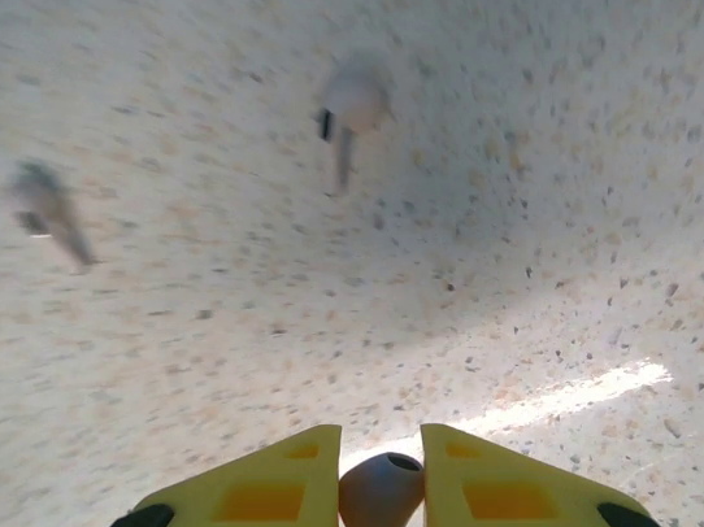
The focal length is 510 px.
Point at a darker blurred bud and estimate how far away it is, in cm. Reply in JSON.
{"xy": [46, 207], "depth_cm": 15.4}
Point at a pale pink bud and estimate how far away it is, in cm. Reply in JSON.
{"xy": [351, 105], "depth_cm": 13.2}
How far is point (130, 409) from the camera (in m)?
0.170
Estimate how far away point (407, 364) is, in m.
0.151
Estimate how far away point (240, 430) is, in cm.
16.4
